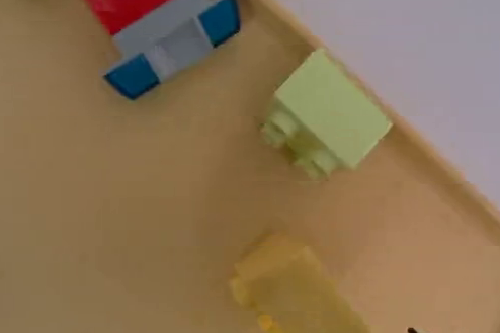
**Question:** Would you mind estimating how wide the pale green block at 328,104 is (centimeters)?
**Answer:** 1.9 cm

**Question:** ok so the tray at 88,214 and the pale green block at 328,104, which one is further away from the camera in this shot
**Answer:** the tray

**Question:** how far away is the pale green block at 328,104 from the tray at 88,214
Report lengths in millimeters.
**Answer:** 90 mm

